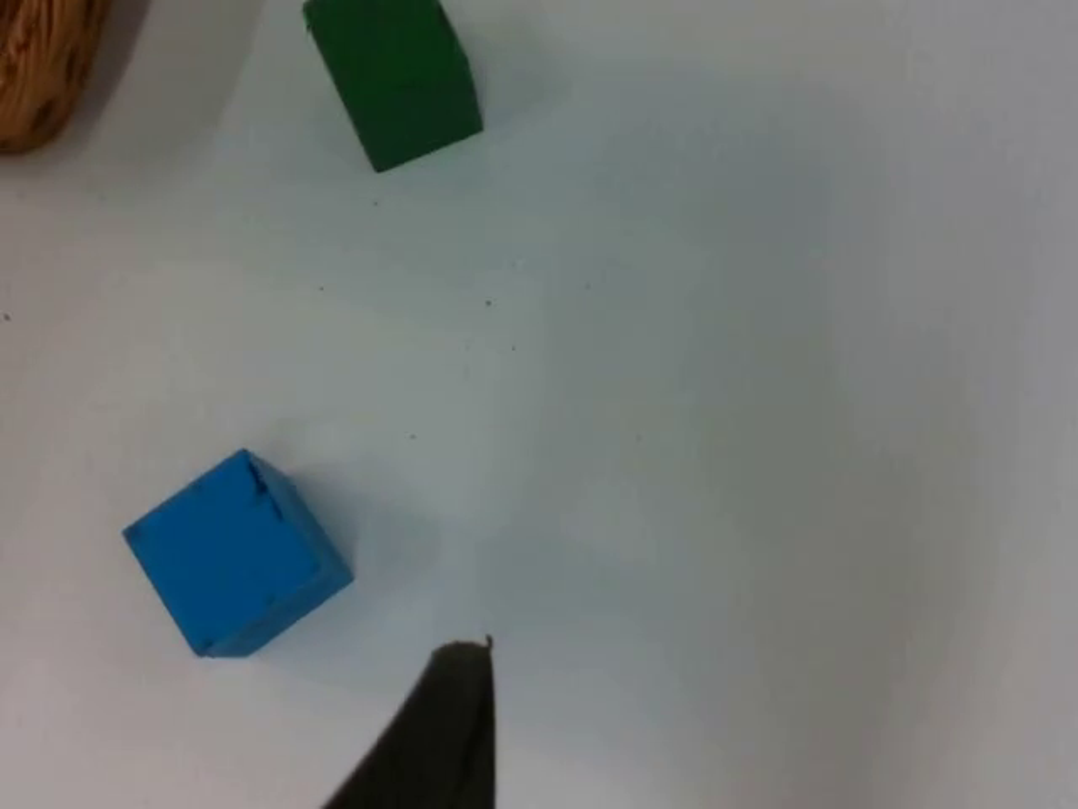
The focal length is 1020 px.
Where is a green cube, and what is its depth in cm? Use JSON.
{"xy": [391, 76], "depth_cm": 37.9}
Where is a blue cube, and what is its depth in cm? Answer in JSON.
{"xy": [238, 553], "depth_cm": 34.0}
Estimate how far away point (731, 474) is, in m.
0.39
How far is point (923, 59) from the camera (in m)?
0.43
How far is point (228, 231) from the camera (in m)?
0.42
